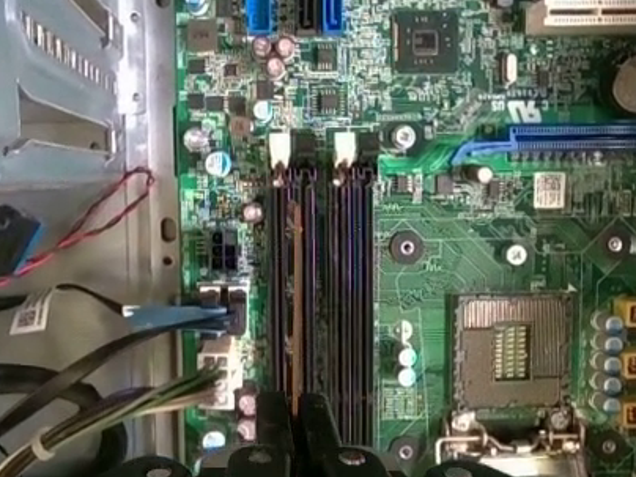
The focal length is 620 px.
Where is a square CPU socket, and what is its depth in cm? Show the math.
Pixel: (510, 339)
Edges: (455, 351), (569, 351)
Span in the image = 569 − 455 = 114 px
Physical span ≈ 4.1 cm
Depth = focal length × physical span / span in the image = 620 × 4.1 / 114 = 22.3 cm
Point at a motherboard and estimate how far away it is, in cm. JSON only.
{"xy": [462, 142], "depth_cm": 21.8}
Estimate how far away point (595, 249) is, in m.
0.222
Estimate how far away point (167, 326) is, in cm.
19.0
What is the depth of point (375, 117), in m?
0.216
